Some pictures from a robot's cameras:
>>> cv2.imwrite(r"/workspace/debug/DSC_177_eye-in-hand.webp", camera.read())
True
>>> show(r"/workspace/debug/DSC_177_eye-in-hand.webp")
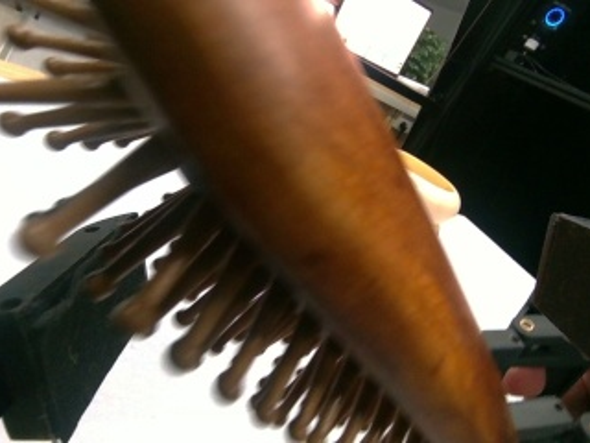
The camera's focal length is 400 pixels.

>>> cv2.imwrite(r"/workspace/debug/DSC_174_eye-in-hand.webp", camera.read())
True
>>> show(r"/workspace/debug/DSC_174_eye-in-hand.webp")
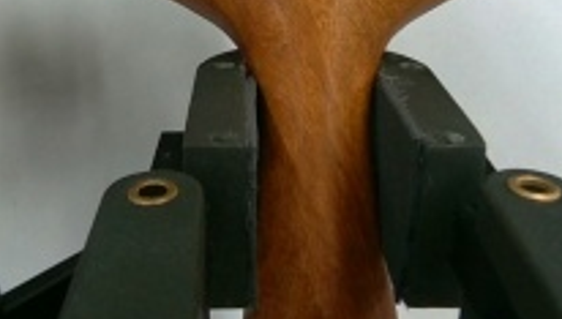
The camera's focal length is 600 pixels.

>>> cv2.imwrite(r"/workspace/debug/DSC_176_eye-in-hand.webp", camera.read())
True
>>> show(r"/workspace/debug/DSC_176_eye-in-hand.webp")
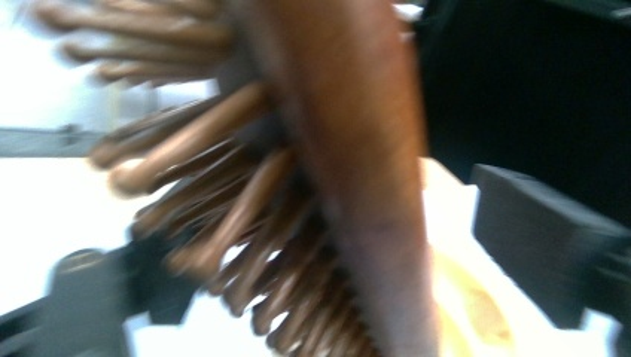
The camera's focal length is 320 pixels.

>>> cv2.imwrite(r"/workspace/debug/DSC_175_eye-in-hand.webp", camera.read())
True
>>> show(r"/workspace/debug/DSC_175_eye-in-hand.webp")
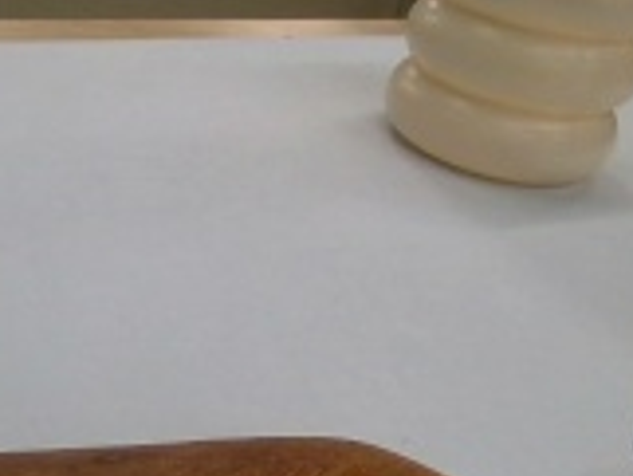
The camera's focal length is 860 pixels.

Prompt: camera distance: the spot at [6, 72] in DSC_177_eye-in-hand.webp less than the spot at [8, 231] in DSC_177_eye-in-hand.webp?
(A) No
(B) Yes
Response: A

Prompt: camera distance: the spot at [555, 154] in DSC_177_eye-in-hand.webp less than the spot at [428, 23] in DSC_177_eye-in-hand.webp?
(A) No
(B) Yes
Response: B

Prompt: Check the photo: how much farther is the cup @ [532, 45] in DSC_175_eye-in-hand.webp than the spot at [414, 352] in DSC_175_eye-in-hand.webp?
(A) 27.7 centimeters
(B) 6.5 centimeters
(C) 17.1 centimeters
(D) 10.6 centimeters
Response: D

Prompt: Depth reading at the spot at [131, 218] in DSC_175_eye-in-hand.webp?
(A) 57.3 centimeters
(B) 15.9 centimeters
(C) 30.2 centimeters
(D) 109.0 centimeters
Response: C

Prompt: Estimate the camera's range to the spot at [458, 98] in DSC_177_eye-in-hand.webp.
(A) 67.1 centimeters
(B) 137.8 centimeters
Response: B

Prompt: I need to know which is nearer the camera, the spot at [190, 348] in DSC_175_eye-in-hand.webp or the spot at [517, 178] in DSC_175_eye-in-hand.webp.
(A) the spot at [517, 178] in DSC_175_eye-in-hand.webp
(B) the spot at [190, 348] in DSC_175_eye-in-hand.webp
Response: B

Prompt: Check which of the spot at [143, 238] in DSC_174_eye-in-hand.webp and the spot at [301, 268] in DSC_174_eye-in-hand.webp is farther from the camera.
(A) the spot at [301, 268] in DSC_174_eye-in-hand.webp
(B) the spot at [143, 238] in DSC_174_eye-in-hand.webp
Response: A

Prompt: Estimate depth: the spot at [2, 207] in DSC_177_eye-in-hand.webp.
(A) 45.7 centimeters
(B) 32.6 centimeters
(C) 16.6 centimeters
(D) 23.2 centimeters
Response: D

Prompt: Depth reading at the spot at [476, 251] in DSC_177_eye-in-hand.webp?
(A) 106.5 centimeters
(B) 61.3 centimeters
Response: B

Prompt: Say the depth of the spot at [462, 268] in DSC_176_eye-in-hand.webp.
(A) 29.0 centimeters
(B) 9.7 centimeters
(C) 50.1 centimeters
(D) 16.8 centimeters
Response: D

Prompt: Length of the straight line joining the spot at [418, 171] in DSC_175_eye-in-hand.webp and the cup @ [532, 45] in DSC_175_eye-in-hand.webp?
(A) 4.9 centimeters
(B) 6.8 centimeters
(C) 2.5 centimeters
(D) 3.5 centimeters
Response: B

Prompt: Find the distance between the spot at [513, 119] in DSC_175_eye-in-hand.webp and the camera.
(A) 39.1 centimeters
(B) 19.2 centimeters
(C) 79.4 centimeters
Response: A

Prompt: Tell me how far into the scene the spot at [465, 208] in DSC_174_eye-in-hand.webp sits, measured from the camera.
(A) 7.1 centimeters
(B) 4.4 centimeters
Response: A

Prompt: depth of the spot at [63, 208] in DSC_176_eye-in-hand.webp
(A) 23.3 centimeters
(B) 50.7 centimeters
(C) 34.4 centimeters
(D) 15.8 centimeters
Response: A

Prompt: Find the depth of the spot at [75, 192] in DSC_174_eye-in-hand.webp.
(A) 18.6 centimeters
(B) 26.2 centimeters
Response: A

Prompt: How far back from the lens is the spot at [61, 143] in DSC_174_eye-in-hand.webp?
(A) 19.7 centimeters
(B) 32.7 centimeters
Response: A

